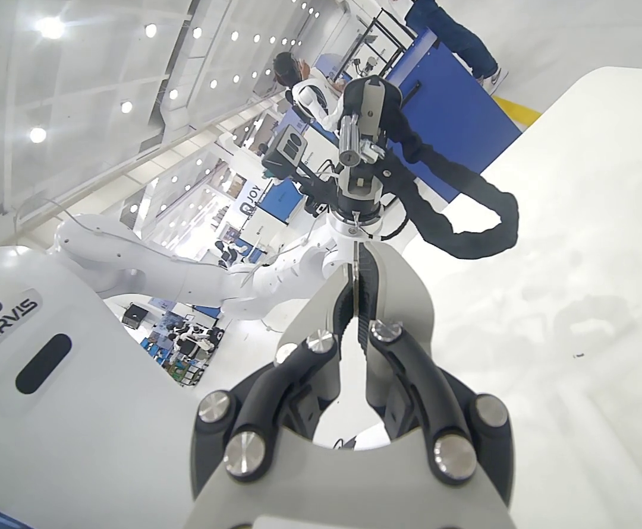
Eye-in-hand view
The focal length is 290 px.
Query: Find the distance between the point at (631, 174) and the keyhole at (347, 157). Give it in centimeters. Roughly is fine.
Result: 41 centimeters
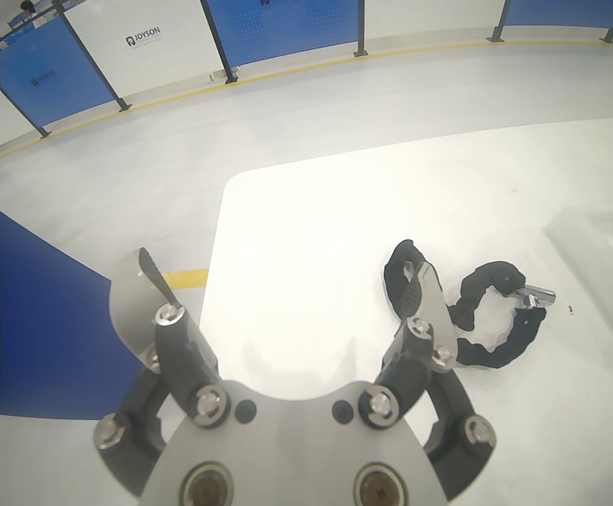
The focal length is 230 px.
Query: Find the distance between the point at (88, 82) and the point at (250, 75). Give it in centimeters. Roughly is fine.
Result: 186 centimeters
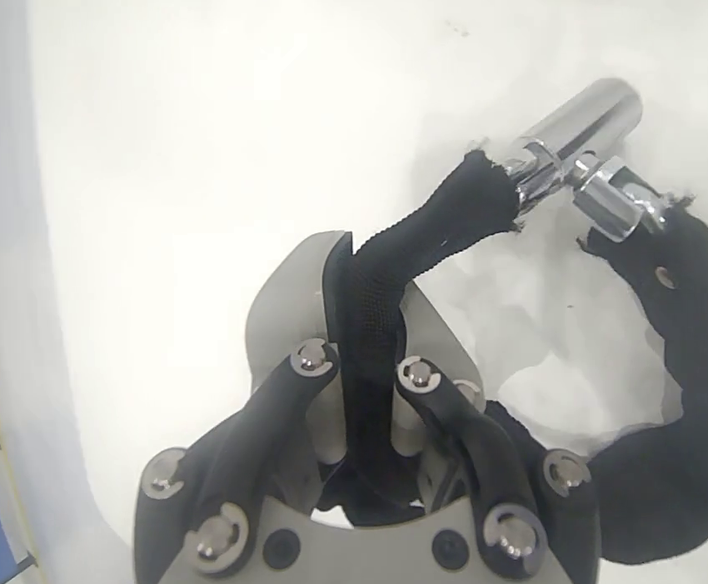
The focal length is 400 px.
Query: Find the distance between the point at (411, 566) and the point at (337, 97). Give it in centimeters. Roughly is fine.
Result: 16 centimeters
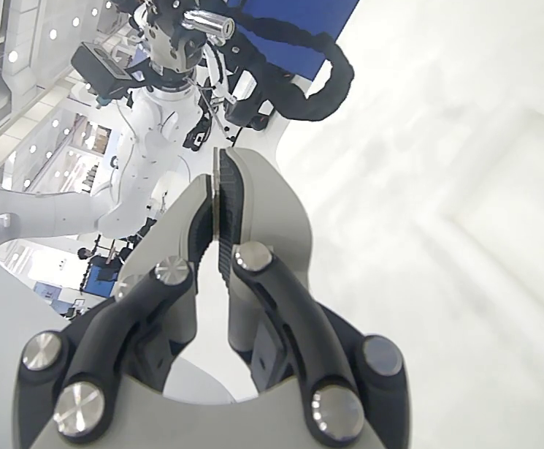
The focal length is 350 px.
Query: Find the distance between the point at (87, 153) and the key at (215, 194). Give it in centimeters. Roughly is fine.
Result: 596 centimeters
